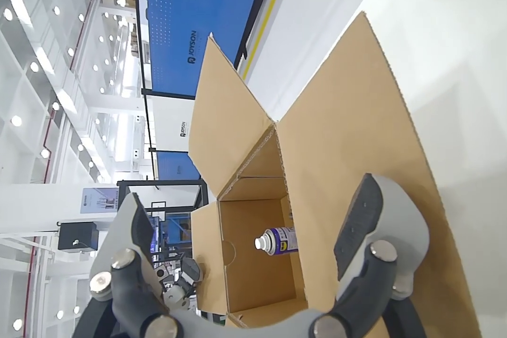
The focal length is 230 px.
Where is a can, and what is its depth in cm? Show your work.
Location: (278, 241)
Opposite edges: (273, 228), (277, 255)
Size in the image = √((277 - 273)² + (255 - 228)²) = 27 px
Real size ≈ 4.3 cm
Depth = focal length × real size / size in the image = 230 × 4.3 / 27 = 36.6 cm
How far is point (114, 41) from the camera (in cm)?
549.4
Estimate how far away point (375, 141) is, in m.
0.111
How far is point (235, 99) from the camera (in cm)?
25.5
